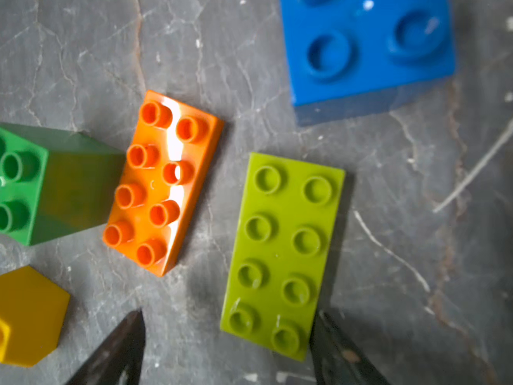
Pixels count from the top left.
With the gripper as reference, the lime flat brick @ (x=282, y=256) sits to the right.
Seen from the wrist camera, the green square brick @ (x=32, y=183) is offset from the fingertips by 7 centimetres to the left.
